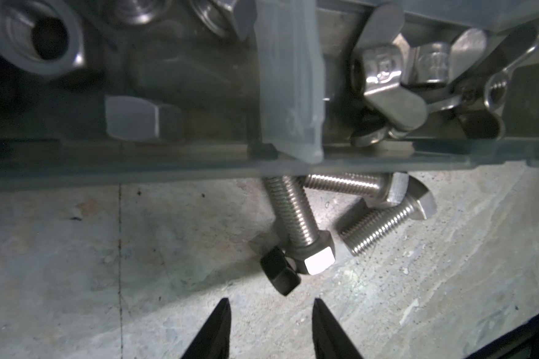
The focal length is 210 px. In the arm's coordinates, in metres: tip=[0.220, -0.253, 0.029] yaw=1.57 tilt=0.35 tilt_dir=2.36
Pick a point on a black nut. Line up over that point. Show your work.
Black nut: pixel (280, 271)
Where the gripper would land: (258, 276)
Error right in the image ≈ 0.008 m
Error up in the image ≈ 0.013 m
Image right, in the arm's axes = (cos(yaw), sin(yaw)) = (cos(1.57), sin(1.57)) = (0.001, 1.000)
Image up, in the arm's axes = (-sin(yaw), cos(yaw)) = (-1.000, 0.001)
Move = error right × image right + error up × image up = 0.008 × (0.001, 1.000) + 0.013 × (-1.000, 0.001) = (-0.013, 0.008) m
Goal = tip + move = (0.220, -0.253) + (-0.013, 0.008) = (0.207, -0.245) m
Length of the move = √((-0.013)² + 0.008²) = 0.015 m
Lined up before the move (within 0.02 m)? 0.015 < 0.02, so yes
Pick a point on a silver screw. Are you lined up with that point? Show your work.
Silver screw: pixel (295, 217)
Where the gripper would land: (258, 276)
Error right in the image ≈ 0.015 m
Error up in the image ≈ 0.037 m
Image right, in the arm's axes = (cos(yaw), sin(yaw)) = (cos(1.57), sin(1.57)) = (0.001, 1.000)
Image up, in the arm's axes = (-sin(yaw), cos(yaw)) = (-1.000, 0.001)
Move = error right × image right + error up × image up = 0.015 × (0.001, 1.000) + 0.037 × (-1.000, 0.001) = (-0.037, 0.015) m
Goal = tip + move = (0.220, -0.253) + (-0.037, 0.015) = (0.183, -0.238) m
Length of the move = √((-0.037)² + 0.015²) = 0.040 m
Lined up (within 0.02 m)? 0.040 ≥ 0.02, so no
